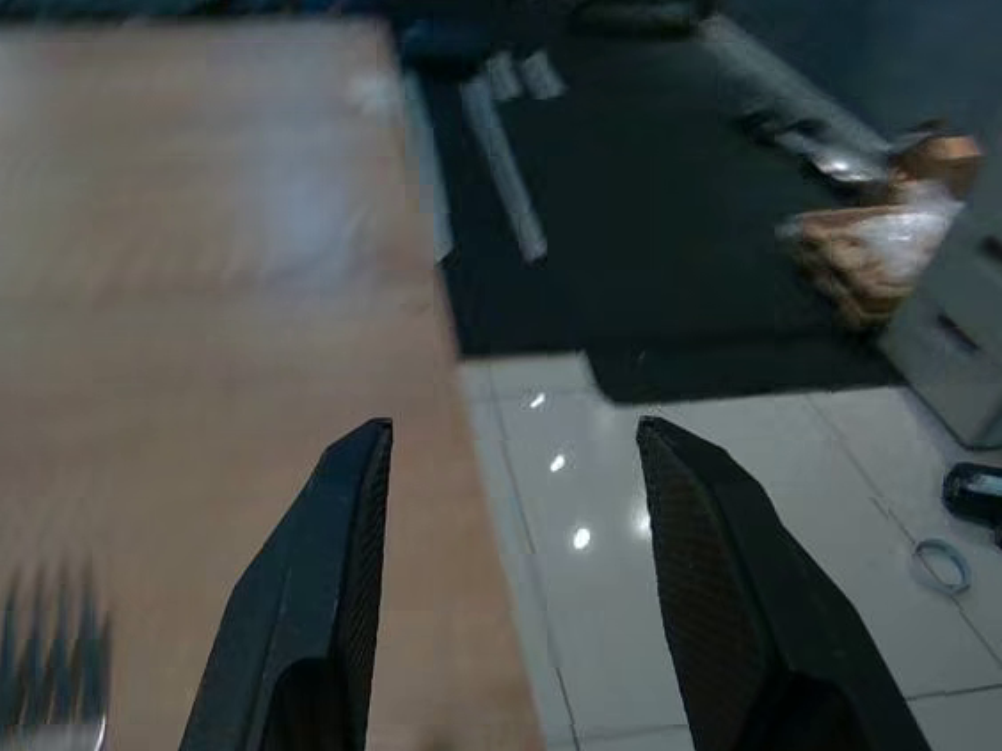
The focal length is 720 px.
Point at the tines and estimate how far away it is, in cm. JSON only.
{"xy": [43, 712], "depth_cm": 14.9}
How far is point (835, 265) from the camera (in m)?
1.30
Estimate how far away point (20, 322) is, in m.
0.25
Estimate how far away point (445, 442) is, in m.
0.21
